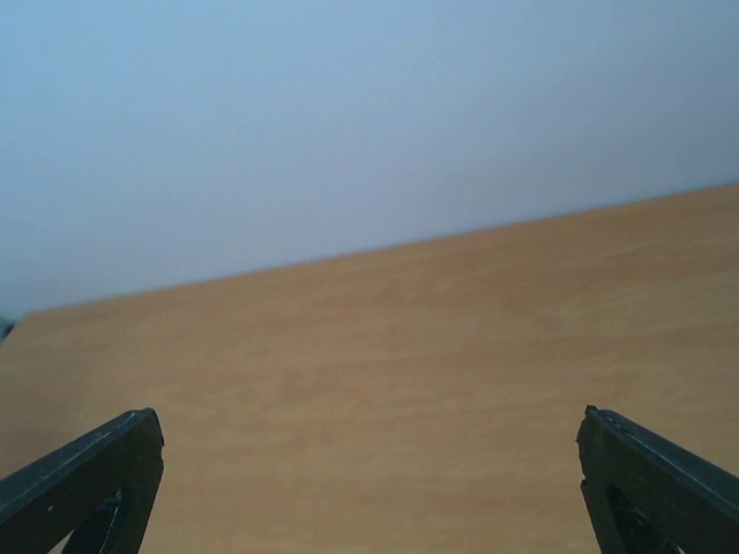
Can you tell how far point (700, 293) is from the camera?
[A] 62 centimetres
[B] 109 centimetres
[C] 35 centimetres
[C]
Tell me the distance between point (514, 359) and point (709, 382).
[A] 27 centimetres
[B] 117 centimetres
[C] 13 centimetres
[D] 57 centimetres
[C]
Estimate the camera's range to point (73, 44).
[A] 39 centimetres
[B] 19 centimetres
[A]
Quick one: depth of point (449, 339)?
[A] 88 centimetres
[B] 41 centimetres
[B]
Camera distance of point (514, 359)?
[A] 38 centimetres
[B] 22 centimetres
[A]
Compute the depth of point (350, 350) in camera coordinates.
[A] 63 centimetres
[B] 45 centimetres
[B]
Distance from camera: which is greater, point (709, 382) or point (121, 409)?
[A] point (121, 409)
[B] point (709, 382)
[A]
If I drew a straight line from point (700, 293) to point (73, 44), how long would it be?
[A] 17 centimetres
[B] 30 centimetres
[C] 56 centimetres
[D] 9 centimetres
[C]
